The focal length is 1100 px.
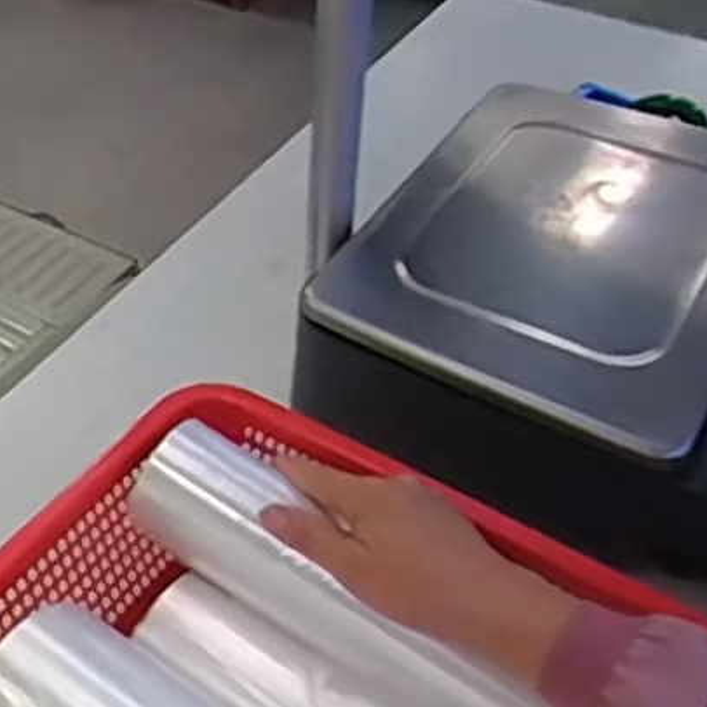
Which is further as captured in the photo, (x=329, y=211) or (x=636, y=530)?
(x=329, y=211)

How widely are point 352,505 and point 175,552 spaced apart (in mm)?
113

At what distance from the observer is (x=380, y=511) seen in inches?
23.20

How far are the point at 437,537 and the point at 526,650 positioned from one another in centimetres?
6.9

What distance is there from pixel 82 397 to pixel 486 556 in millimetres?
381

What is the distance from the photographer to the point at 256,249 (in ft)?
3.213

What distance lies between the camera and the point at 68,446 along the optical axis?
81.5cm

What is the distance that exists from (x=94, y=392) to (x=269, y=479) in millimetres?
242

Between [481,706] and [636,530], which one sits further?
[636,530]

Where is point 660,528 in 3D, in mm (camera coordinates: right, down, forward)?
(184, 106, 696)

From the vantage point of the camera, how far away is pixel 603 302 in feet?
2.700

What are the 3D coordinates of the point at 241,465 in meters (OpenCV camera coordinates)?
(-0.068, 0.067, 0.649)

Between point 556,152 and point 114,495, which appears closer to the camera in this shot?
point 114,495

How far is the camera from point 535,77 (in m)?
1.570

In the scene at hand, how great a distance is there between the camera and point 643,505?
0.684 m

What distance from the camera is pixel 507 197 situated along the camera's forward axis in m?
0.822

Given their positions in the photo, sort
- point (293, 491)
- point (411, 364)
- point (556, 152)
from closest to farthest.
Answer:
point (293, 491) → point (411, 364) → point (556, 152)

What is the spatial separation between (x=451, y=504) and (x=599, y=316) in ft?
0.850

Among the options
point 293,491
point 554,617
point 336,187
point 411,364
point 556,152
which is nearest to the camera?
point 554,617

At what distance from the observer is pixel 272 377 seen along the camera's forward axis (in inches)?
37.05

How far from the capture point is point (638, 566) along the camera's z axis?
747 mm

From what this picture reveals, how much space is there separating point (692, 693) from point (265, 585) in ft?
0.759

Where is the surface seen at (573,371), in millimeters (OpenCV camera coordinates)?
(137, 11, 715)
